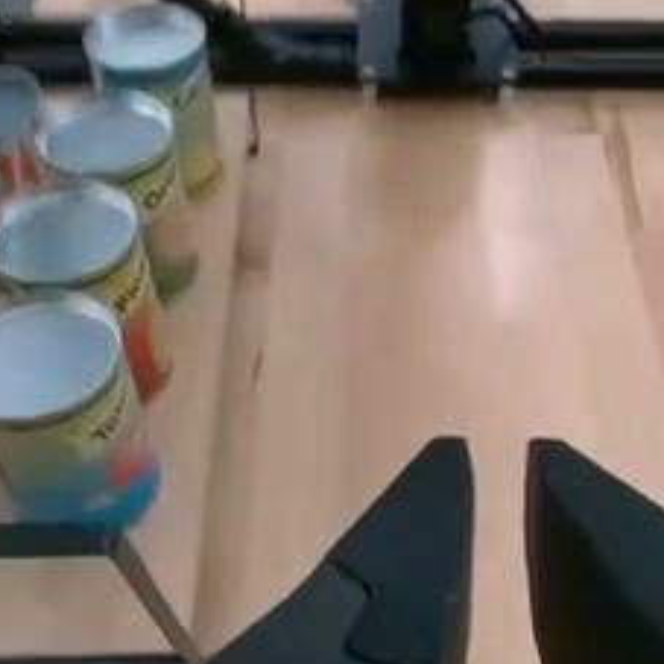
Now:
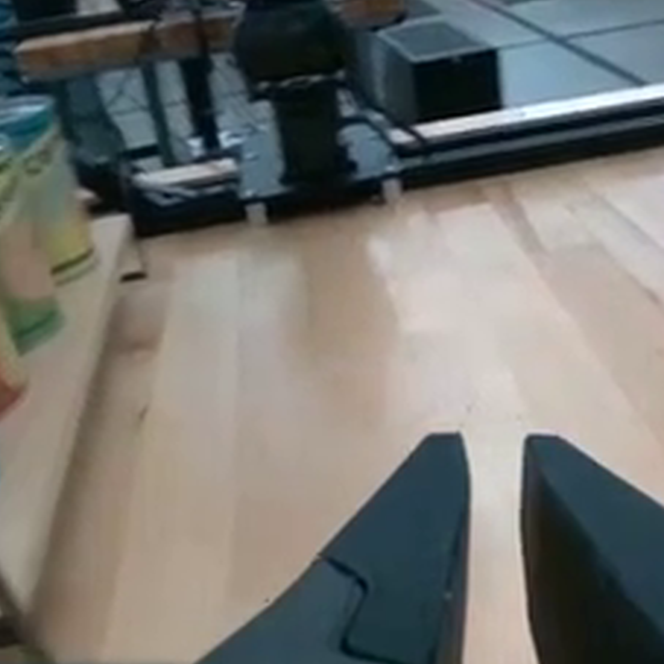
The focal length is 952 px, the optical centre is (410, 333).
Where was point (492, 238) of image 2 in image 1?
[596, 194]
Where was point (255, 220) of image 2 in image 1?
[367, 98]
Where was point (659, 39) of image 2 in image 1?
out of view
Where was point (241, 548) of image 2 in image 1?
hidden
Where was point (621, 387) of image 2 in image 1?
out of view
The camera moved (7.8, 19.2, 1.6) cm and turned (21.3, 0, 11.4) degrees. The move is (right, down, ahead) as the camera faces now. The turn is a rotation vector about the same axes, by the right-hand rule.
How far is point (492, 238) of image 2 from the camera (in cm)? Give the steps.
Same point in image 1: (596, 194)
Lens distortion: small
With the camera's turn undone = (596, 194) rotated by (-21.3, 0, -11.4) degrees = (602, 515)
Disparity in y = 515 - 238 = 277 px
Pixels from centre = 515 - 333 = 182 px
Depth = (focal length × move down - pixels from centre × move ahead) / disparity = (952 × 19.2 - 182 × 1.6) / 277 = (18278.4 - 291.2) / 277 = 17987.2 / 277 = 64.9 cm
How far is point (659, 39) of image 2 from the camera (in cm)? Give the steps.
Same point in image 1: out of view, so can't triangulate
Depth ≈ 423.2 cm
